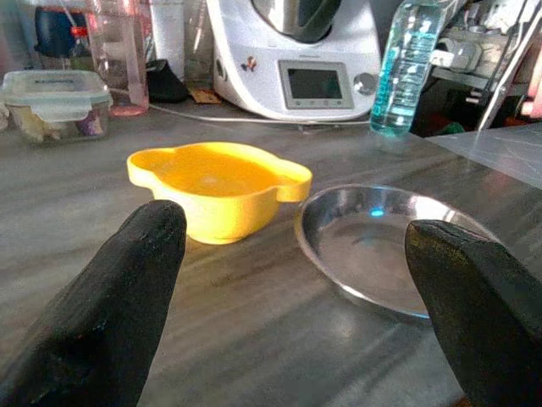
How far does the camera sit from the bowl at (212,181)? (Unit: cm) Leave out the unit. 30.7
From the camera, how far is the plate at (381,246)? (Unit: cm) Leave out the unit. 29.1
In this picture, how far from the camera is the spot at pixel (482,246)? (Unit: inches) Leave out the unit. 3.0
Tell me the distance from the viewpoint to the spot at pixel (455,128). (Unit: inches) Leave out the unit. 30.3
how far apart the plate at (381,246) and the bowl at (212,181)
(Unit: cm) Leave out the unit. 15.8
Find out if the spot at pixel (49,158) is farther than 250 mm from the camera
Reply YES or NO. YES
